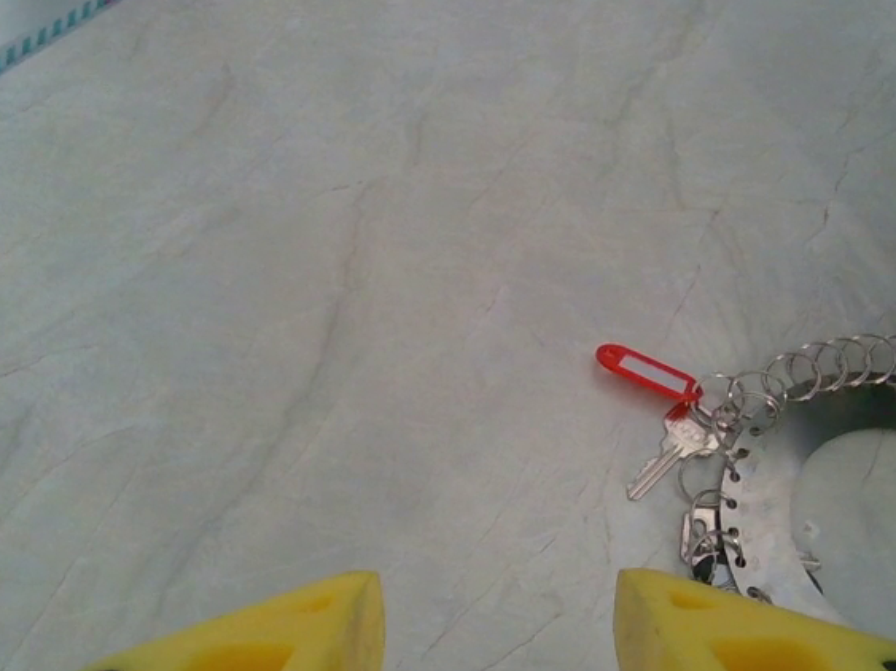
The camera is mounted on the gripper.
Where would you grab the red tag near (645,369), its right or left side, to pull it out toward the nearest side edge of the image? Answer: Right
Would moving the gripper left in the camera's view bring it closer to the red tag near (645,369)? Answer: No
